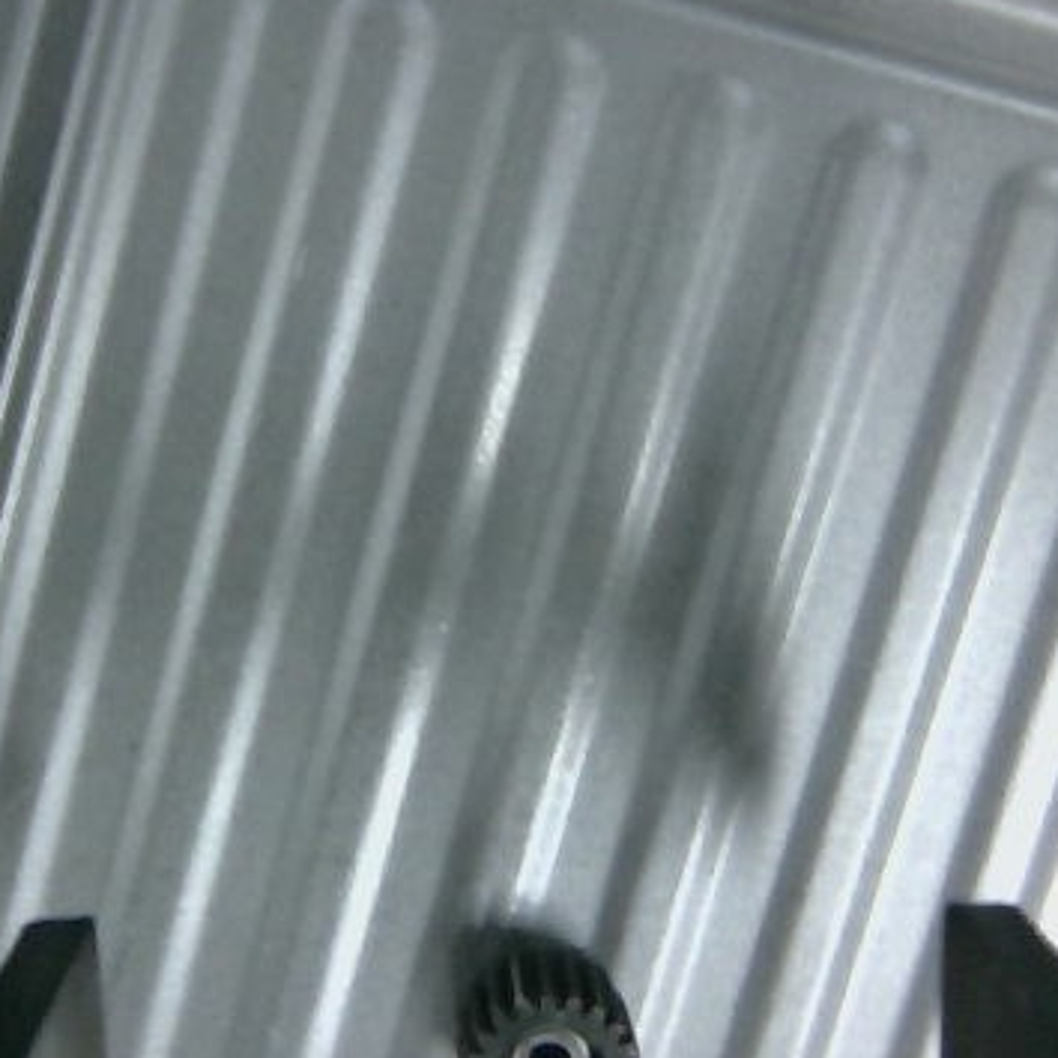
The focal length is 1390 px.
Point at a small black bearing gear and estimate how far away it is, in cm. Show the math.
Location: (545, 1038)
Edges: (458, 1047), (638, 1047)
Size in pixels = 638 − 458 = 180 px
Real size ≈ 2.1 cm
Depth = focal length × real size ÷ size in pixels = 1390 × 2.1 ÷ 180 = 16.2 cm
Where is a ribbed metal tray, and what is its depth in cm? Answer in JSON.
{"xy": [593, 366], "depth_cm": 16.6}
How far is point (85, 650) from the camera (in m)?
0.170
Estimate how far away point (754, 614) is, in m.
0.169
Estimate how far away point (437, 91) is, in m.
0.163
